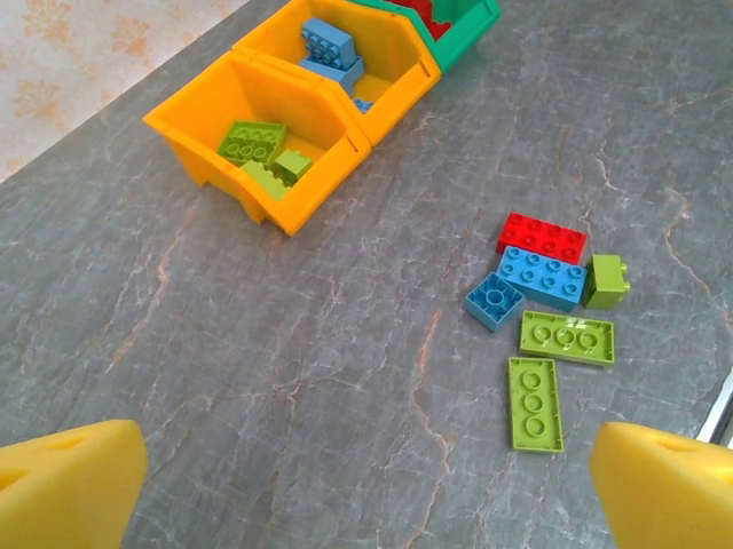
> Before the grasp: does the small blue brick at (553, 283) fit within a 6 centimeters grip aperture? Write 1 for yes and 0 for no.
1
> Longest side of the small green brick at (607, 286) — how long (centimeters)? Roughly is fine. Digits only.
4
> How long is the small blue brick at (553, 283), measured along its longest visible side (centimeters)? Roughly is fine. Digits only.
6
